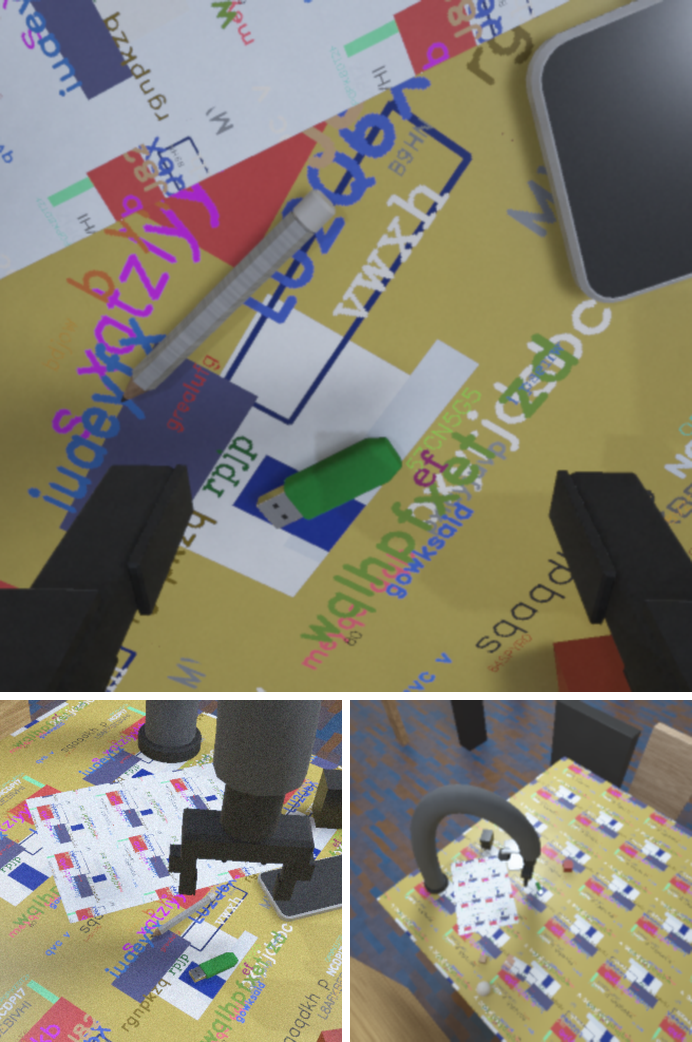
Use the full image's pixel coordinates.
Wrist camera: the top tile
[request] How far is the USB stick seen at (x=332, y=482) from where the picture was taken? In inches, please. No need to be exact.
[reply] 7 inches
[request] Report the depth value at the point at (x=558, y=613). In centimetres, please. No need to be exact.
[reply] 21 centimetres
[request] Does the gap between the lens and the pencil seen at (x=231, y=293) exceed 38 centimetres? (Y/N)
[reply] N
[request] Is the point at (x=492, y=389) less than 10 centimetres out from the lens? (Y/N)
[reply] N
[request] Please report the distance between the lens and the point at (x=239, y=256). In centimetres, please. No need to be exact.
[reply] 16 centimetres
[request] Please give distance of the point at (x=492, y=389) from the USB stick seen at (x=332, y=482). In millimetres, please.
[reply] 59 millimetres
